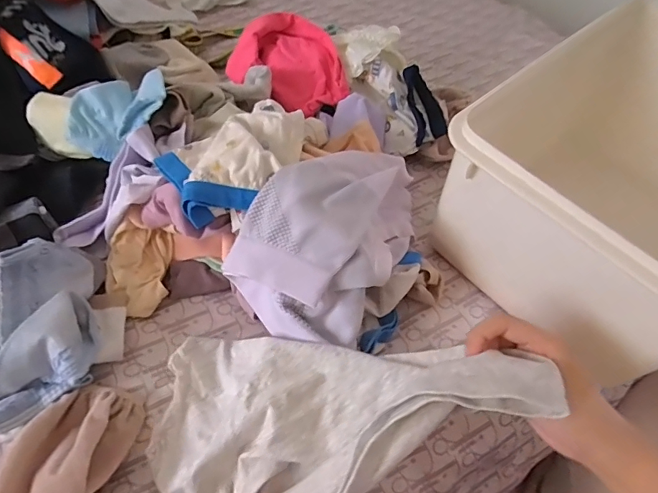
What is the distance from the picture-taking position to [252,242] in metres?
0.411

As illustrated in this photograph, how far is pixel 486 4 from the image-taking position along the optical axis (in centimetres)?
84.8

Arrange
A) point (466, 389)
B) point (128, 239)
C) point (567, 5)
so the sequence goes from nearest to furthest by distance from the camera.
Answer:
point (466, 389)
point (128, 239)
point (567, 5)

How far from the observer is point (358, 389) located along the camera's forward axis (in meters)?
0.372

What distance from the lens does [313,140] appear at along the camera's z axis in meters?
0.492

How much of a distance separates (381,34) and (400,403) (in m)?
0.527

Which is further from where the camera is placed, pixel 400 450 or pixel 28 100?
pixel 28 100

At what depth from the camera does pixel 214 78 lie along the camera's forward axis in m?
0.669

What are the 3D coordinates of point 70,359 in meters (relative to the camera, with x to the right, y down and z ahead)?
(-0.222, 0.097, 0.382)

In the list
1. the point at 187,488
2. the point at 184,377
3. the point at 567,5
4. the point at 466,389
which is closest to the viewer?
the point at 466,389

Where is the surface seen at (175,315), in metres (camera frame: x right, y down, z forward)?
(-0.161, 0.073, 0.468)

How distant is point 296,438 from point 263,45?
1.666 feet

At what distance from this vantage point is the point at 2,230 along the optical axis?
0.475m

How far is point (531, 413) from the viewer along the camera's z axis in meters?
0.297

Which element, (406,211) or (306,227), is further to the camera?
(406,211)

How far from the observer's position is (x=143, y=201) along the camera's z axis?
461 millimetres

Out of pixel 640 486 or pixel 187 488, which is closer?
pixel 640 486

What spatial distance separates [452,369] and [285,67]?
1.524 ft

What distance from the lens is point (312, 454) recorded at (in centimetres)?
35.3

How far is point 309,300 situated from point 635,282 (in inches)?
9.63

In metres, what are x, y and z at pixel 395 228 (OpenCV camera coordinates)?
(0.071, -0.019, 0.472)

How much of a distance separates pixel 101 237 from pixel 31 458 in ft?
0.760

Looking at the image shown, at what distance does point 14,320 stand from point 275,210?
0.247 metres
